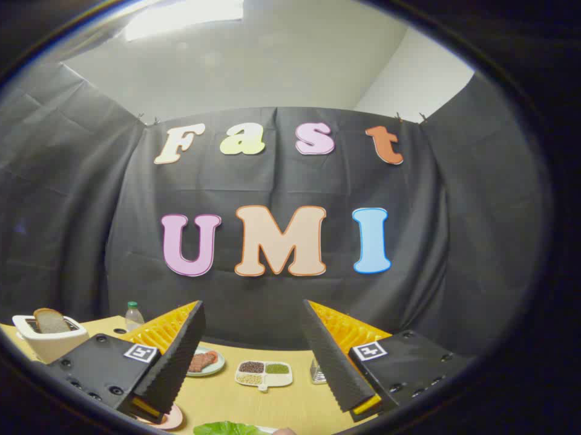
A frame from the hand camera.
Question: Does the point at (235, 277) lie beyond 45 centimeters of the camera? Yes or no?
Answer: yes

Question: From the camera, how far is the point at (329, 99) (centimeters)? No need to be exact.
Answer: Maybe 153 centimeters.

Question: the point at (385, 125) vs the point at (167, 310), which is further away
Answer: The point at (385, 125), by depth.

